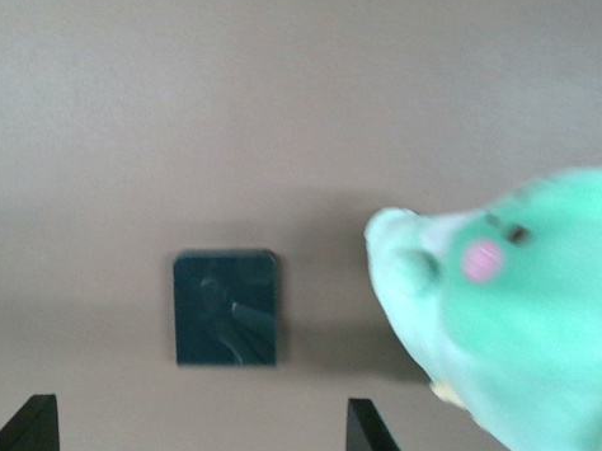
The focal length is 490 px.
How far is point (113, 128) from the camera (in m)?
0.343
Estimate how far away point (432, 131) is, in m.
0.332
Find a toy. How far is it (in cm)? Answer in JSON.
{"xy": [535, 319], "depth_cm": 17.9}
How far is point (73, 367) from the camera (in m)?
0.373
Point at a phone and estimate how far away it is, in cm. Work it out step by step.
Position in the image: (225, 306)
Endpoints: (226, 250), (226, 365)
Apparent span = 365 − 250 = 115 px
True span ≈ 8.4 cm
Distance from the camera = focal length × true span ÷ apparent span = 490 × 8.4 ÷ 115 = 35.8 cm
